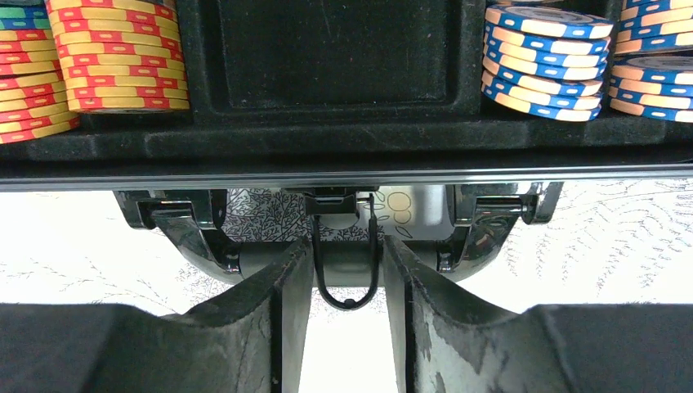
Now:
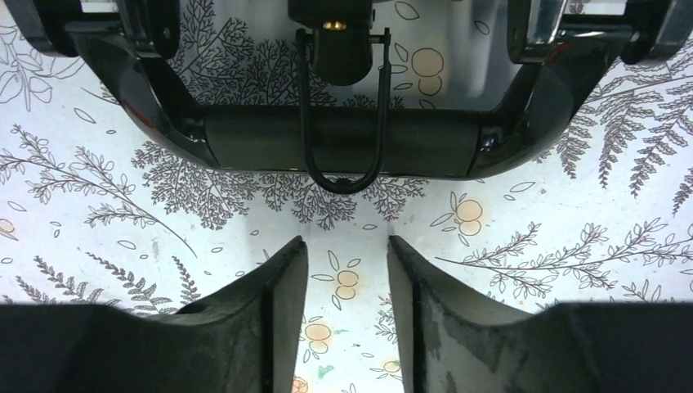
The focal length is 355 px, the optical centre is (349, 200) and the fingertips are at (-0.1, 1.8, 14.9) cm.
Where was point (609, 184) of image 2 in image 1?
[542, 276]
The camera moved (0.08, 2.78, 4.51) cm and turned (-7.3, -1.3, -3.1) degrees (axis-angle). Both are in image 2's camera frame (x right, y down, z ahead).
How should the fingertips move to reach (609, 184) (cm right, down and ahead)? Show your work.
Same point in image 1: (542, 276)
Lens distortion: small
With the camera's turn undone = (542, 276) rotated by (7.3, 1.3, 3.1) degrees = (545, 241)
Parallax in x = 545 - 609 = -64 px
Pixels from centre = 545 - 349 = 196 px
Depth = (focal length × move right - pixels from centre × move ahead) / parallax = (355 × 0.08 - 196 × 4.51) / (-64) = (28.4 - 883.96) / (-64) = -855.56 / (-64) = 13.4 cm
Right of the camera = (x - centre x) × depth / focal length = (609 - 349) × 13.4 / 355 = 9.8 cm
Down from the camera = (y - centre y) × depth / focal length = (184 - 200) × 13.4 / 355 = -0.6 cm
Offset = (right, down, depth) - fingertips = (9.8, -0.6, 13.4) - (-0.1, 1.8, 14.9) = (9.9, -2.4, -1.5) cm
Between the fingers? no
